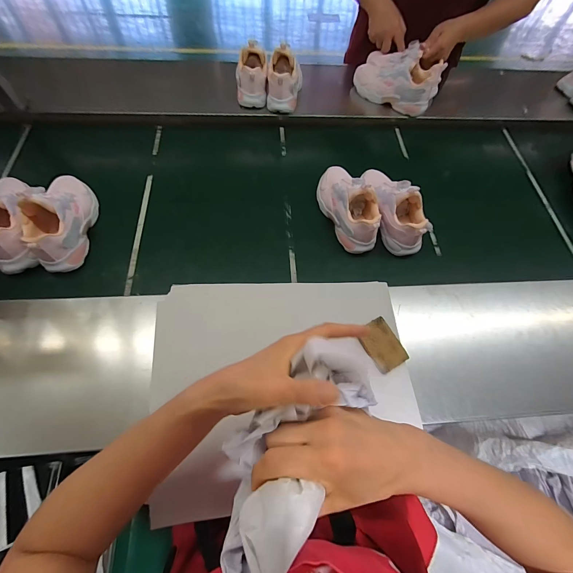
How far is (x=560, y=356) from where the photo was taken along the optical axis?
1.716 ft

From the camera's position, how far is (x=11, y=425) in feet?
3.08

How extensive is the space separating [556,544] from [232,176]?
78.8 centimetres

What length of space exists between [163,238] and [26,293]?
0.899 ft

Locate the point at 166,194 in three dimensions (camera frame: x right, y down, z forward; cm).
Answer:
(-26.5, -20.5, 64.0)

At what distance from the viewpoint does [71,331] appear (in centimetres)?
99.2

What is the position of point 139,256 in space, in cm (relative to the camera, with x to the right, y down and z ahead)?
(-29.3, -5.9, 57.3)

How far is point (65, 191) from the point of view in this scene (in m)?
0.57

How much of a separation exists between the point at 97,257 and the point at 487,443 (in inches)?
36.30

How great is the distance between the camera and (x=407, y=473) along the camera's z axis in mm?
221

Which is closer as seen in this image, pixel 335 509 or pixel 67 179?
pixel 335 509

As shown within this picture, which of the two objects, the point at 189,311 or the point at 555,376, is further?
the point at 555,376

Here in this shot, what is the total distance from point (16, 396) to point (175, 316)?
0.94 metres

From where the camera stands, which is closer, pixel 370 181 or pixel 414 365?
pixel 414 365

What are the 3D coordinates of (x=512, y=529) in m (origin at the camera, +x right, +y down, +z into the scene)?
(0.196, 0.210, 0.250)

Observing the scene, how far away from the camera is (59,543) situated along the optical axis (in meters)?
0.24

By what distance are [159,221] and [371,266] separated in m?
0.46

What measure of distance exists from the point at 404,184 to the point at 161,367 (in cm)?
53.0

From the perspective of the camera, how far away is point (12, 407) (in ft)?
3.08

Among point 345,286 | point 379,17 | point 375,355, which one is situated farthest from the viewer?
point 379,17

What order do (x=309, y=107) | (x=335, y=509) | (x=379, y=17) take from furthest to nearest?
1. (x=309, y=107)
2. (x=379, y=17)
3. (x=335, y=509)

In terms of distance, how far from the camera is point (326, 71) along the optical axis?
1070 mm

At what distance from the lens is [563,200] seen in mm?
682
